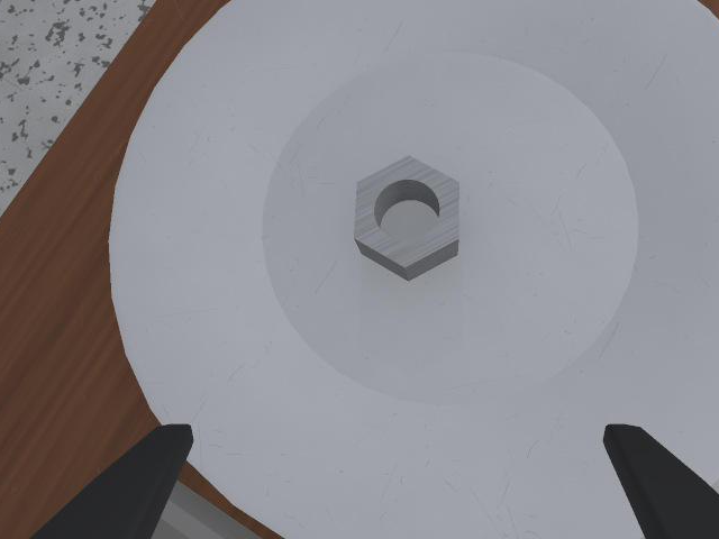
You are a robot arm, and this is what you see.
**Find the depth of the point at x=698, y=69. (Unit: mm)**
~220 millimeters.

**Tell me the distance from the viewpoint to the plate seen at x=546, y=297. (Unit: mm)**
~218 millimeters.

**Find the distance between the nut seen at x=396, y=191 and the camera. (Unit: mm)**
~225 millimeters.

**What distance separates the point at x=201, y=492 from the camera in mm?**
~222 millimeters.

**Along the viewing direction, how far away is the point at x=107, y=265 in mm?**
~252 millimeters.

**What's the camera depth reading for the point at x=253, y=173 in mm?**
~247 millimeters.

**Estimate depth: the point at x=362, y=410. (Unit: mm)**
~214 millimeters.

